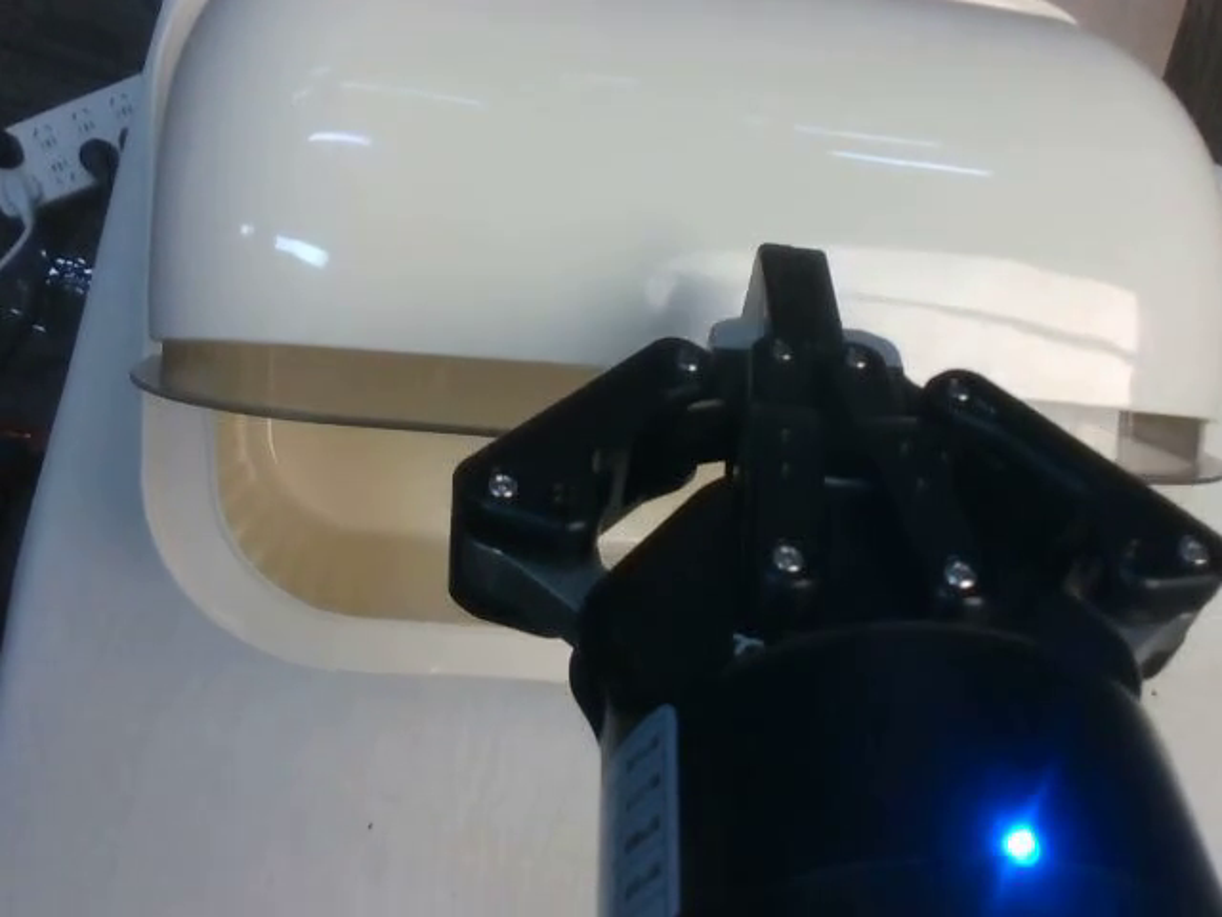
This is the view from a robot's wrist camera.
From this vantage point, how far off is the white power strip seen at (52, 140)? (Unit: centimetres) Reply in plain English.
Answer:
Its depth is about 127.3 centimeters.
